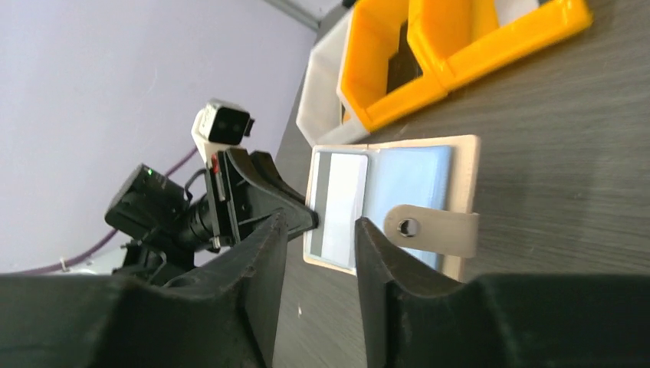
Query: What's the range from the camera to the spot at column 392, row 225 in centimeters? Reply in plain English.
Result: 15.8 cm or so.
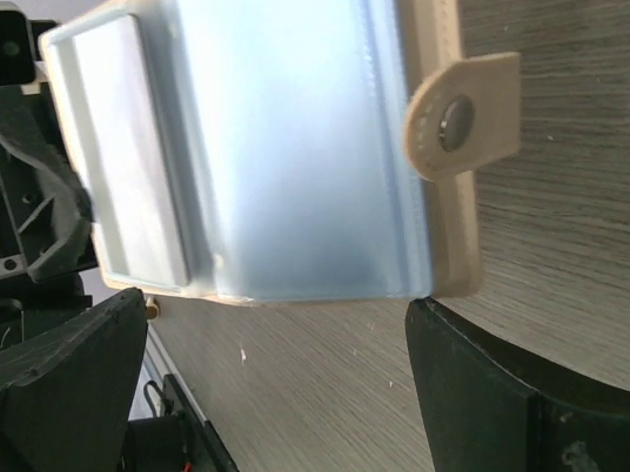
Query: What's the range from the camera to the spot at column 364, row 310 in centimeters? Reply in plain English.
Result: 29.7 cm or so.
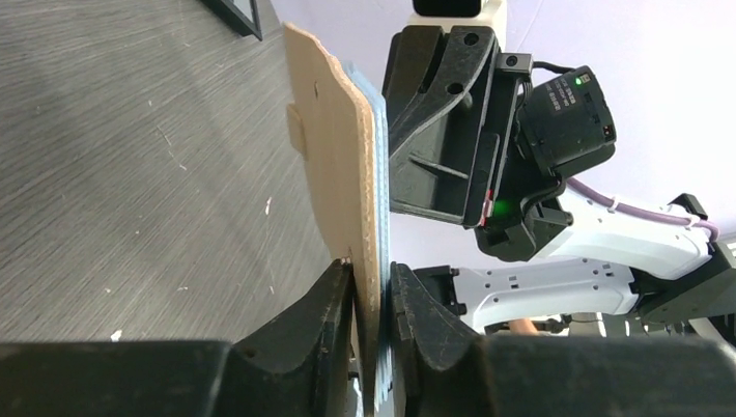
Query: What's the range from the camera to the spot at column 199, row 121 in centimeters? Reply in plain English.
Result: 38.5 cm or so.
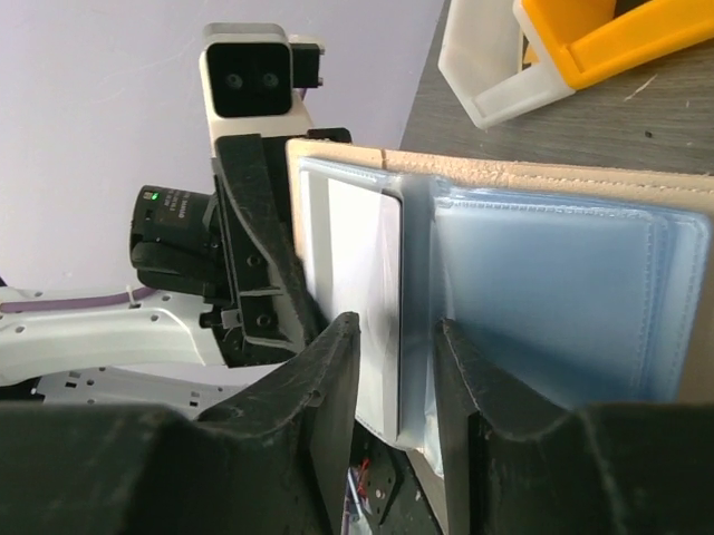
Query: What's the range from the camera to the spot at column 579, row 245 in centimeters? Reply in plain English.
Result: 9.3 cm or so.
